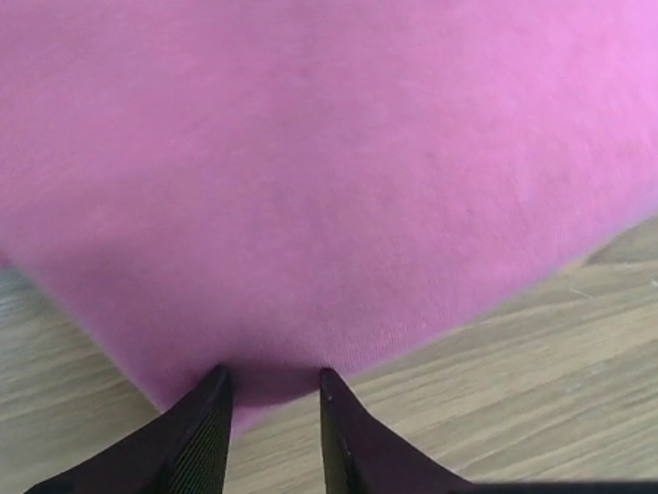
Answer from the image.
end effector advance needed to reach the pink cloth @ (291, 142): 28 millimetres.
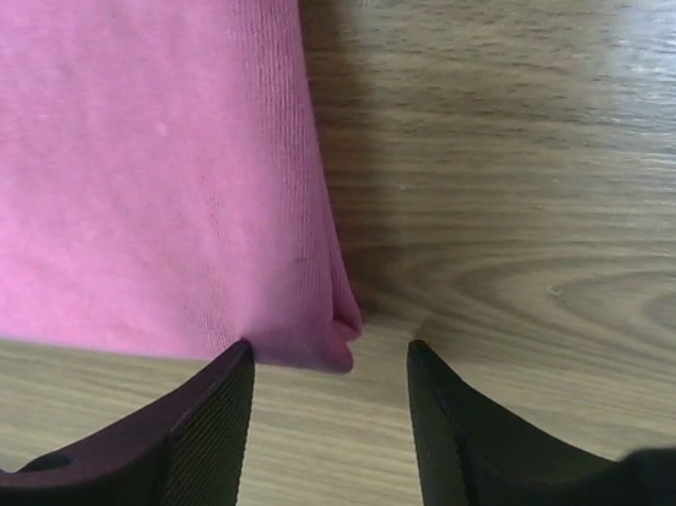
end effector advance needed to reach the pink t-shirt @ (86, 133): 17 millimetres.
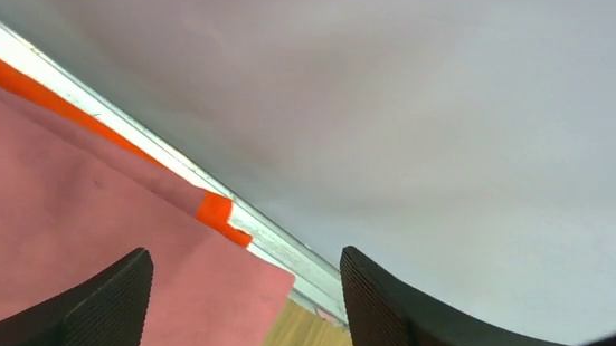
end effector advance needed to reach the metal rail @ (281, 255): 77 millimetres.
